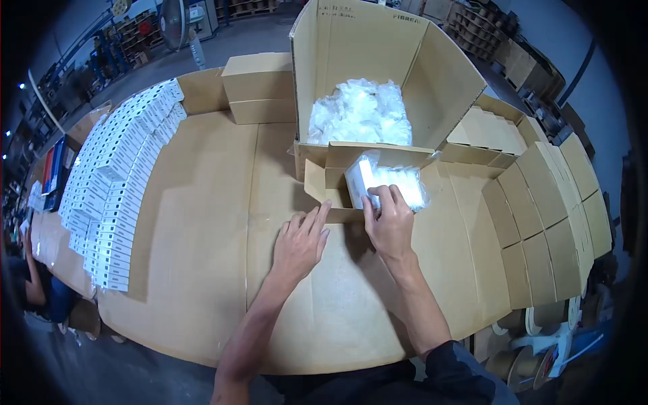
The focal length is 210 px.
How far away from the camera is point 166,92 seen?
456 mm

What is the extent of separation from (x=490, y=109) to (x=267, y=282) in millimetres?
985

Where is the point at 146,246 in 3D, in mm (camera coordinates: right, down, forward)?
(-484, 123, 422)

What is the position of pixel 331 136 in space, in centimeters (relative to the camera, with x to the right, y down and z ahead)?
(3.4, -18.0, 54.2)

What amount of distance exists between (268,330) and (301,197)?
1.026ft

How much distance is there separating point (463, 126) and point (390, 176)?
1.164 feet

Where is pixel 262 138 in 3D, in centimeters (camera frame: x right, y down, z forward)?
(-16.6, -19.0, 57.5)

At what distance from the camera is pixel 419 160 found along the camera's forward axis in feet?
1.330

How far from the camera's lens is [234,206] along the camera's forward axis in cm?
48.3

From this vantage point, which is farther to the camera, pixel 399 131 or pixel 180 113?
pixel 180 113

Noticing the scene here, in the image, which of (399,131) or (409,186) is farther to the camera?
(399,131)

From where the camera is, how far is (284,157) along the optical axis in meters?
0.548

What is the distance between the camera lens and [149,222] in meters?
0.450

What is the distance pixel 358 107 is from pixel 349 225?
32.2cm

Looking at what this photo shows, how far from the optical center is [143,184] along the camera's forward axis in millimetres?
477

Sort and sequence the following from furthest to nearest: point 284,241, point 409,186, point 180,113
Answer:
point 180,113 → point 409,186 → point 284,241

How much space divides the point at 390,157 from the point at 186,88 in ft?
2.299

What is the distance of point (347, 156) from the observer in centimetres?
45.8

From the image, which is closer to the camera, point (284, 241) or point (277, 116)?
point (284, 241)

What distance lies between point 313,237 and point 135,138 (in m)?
0.600

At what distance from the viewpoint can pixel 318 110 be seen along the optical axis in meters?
0.600

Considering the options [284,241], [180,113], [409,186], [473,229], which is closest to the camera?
[284,241]

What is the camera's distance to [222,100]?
597 millimetres
